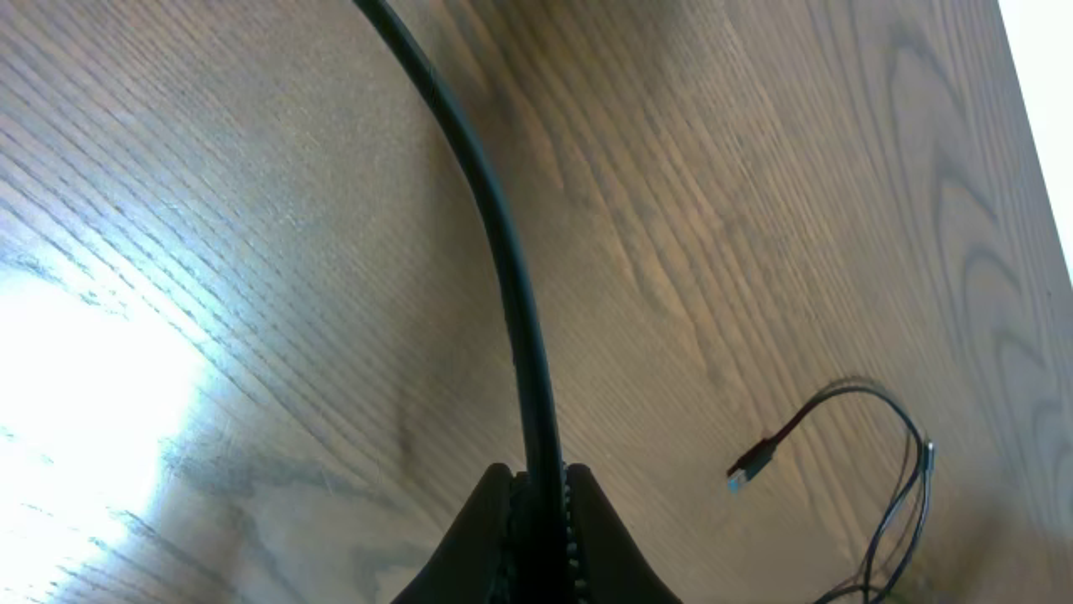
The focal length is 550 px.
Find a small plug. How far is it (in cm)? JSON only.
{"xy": [755, 460], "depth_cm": 40.2}
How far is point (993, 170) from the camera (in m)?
0.437
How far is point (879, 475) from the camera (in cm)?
47.0
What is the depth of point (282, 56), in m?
0.228
